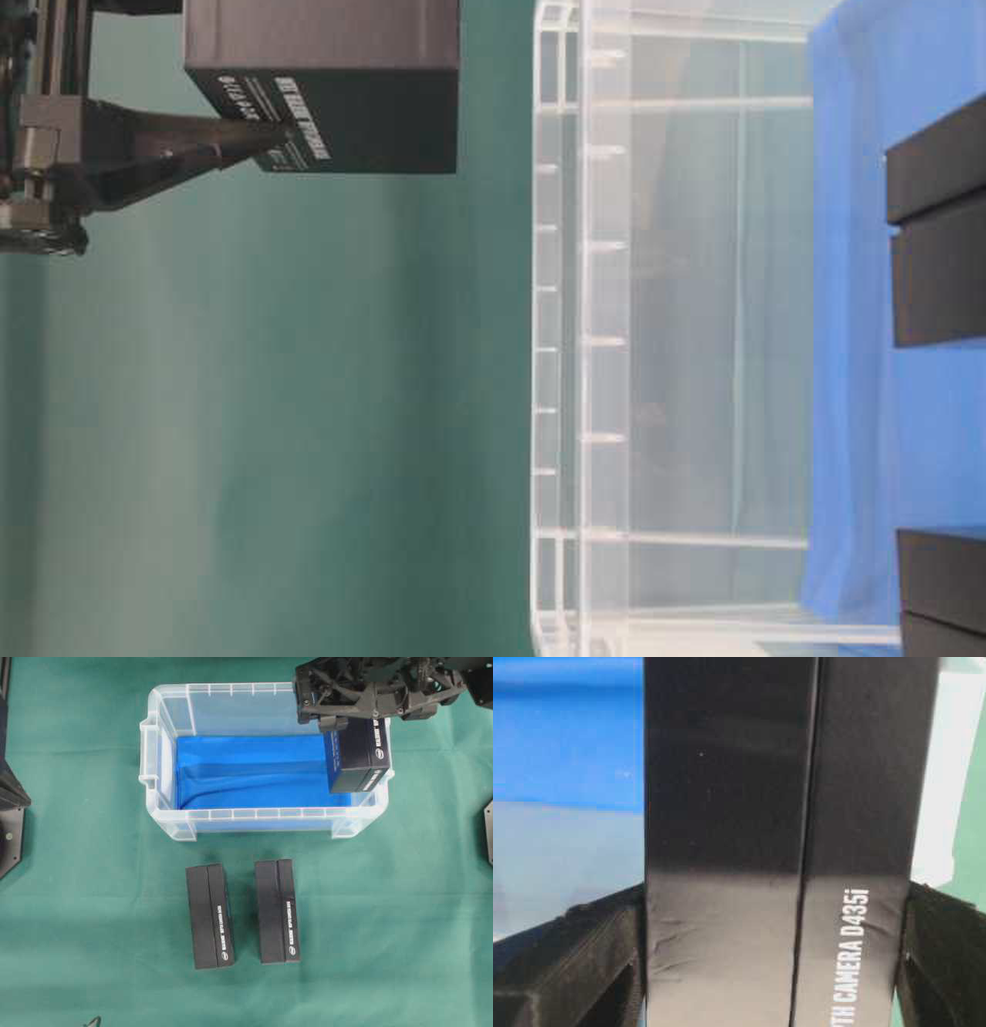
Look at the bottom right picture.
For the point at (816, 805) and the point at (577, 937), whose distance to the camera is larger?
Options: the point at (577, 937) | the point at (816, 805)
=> the point at (816, 805)
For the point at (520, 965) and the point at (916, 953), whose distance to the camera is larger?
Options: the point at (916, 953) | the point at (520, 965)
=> the point at (916, 953)
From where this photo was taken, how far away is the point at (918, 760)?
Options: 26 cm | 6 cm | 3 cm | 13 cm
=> 13 cm
